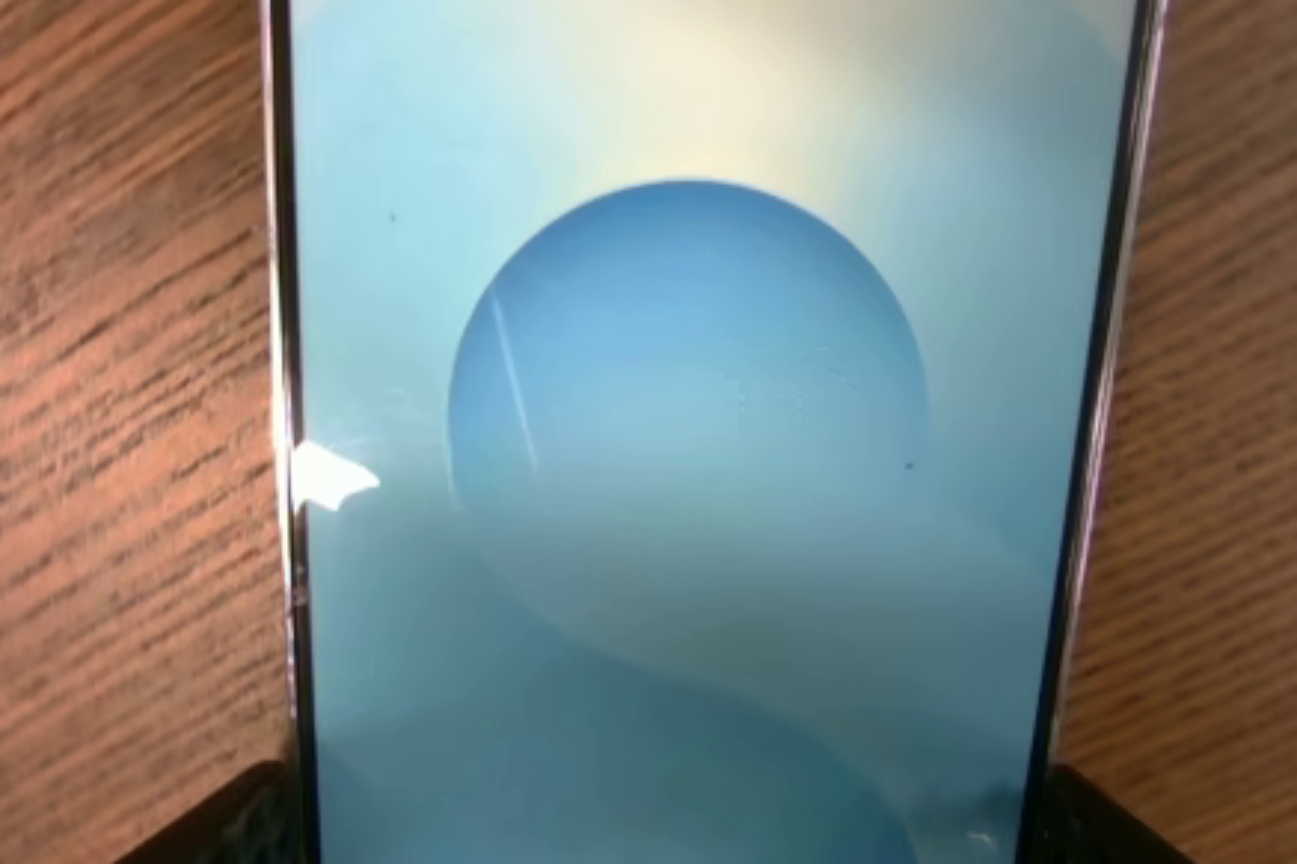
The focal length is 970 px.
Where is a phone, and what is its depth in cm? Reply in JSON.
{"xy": [701, 182], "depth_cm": 7.7}
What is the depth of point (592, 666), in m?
0.09
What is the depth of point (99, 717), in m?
0.10
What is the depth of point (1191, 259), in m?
0.09
